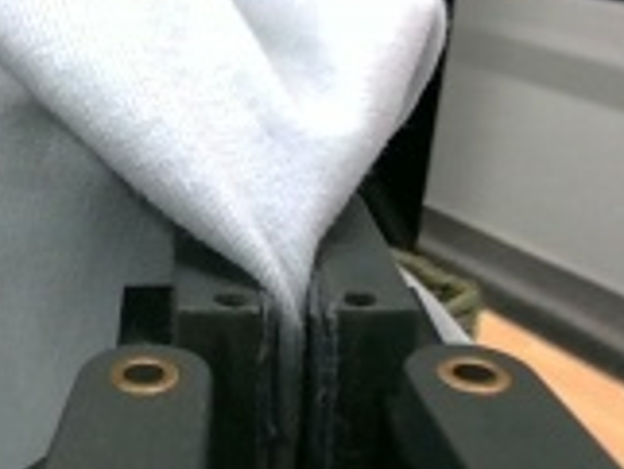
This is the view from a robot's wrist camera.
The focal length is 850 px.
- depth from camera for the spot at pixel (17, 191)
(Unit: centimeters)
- The camera is 12cm from the spot at pixel (17, 191).
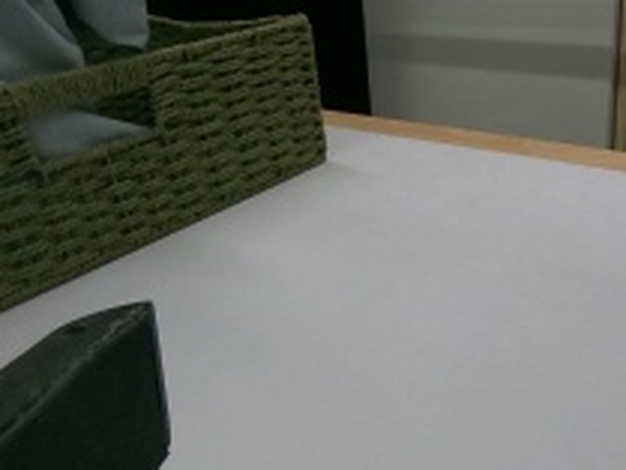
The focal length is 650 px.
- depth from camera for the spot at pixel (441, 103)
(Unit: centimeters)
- The camera is 178cm from the spot at pixel (441, 103).
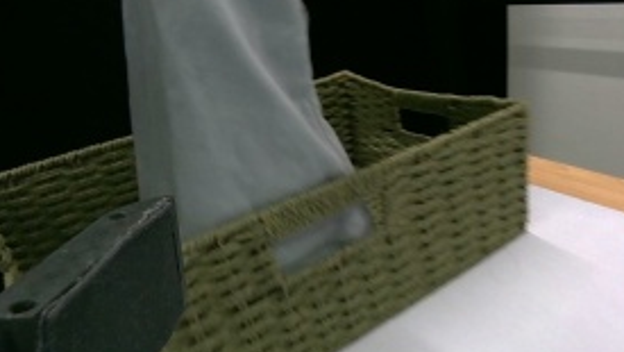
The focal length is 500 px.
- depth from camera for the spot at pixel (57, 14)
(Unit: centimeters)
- The camera is 102cm from the spot at pixel (57, 14).
